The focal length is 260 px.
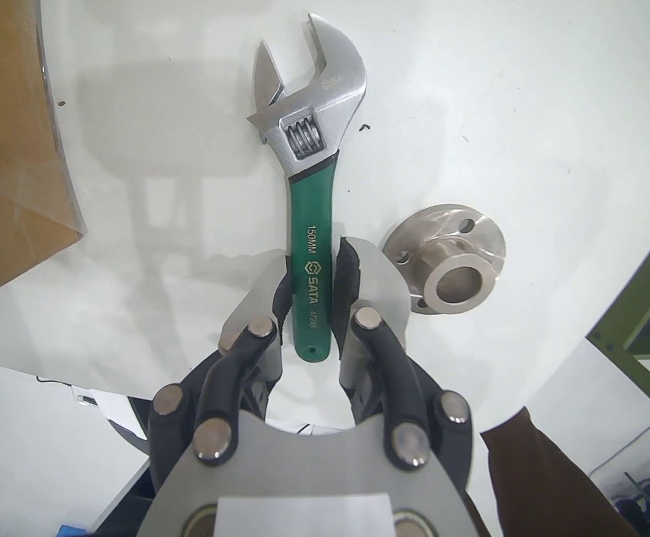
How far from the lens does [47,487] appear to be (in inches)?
60.96

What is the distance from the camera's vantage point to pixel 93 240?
4.91 inches

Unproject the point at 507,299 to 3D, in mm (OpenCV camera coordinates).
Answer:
(98, 17, 142)

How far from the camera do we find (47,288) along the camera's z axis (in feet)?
0.456

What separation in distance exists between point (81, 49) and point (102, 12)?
0.64 inches

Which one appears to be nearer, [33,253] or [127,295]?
[33,253]

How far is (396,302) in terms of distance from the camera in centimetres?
9.7

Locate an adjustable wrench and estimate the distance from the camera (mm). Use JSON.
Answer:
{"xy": [308, 200], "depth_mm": 107}

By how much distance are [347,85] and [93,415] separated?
175.3cm

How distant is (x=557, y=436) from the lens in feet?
4.440

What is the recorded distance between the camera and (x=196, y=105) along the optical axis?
96 mm

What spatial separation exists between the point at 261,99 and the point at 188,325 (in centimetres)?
12.7

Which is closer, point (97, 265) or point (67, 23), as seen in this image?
point (67, 23)

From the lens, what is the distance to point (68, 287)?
0.455 ft

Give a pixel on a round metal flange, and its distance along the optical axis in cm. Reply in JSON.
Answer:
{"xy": [447, 255], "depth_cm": 10.6}

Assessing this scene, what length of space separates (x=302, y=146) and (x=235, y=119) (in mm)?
30

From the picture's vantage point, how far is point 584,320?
15.0 centimetres

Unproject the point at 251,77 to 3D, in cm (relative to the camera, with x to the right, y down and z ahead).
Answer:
(-2.8, -7.1, 9.2)

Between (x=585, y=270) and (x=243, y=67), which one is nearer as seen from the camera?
(x=243, y=67)
